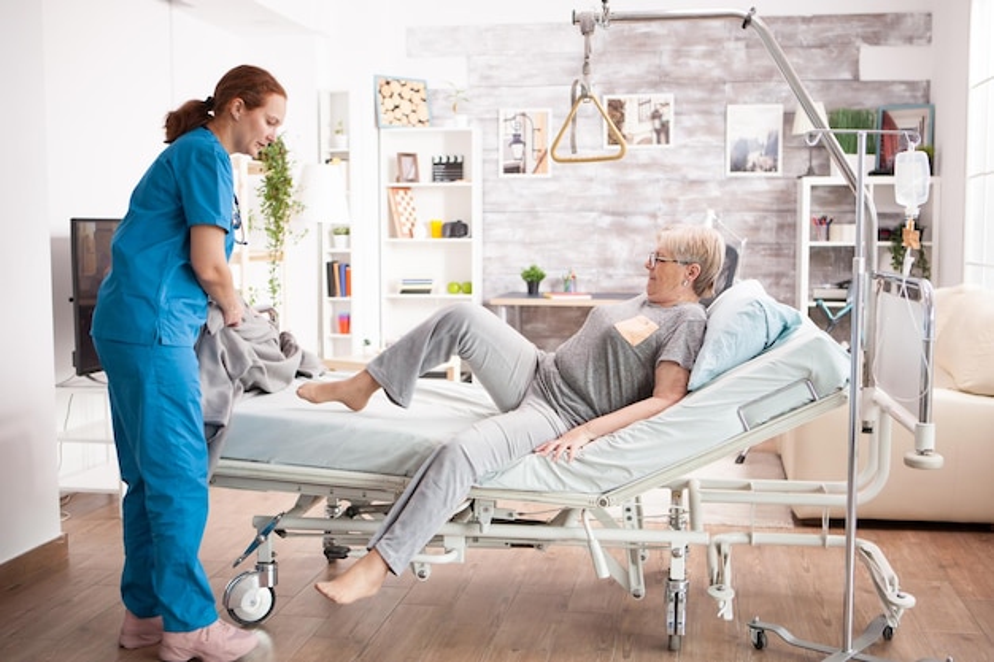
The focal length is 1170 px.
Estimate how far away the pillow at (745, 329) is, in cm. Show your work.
Endpoints: (688, 387), (803, 318)
Real size ≈ 35.2 cm
Size in the image = sqrt((803 - 688)^2 + (387 - 318)^2) = 134 px
Depth = focal length * real size / size in the image = 1170 * 35.2 / 134 = 307.3 cm
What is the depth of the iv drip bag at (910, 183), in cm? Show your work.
Endpoints: (913, 149), (913, 218)
Real size ≈ 16.1 cm
Size in the image = 218 - 149 = 69 px
Depth = focal length * real size / size in the image = 1170 * 16.1 / 69 = 273.0 cm
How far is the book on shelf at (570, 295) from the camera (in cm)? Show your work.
Endpoints: (543, 295), (592, 296)
Real size ≈ 28.2 cm
Size in the image = sqrt((592 - 543)^2 + (296 - 295)^2) = 49 px
Depth = focal length * real size / size in the image = 1170 * 28.2 / 49 = 673.3 cm
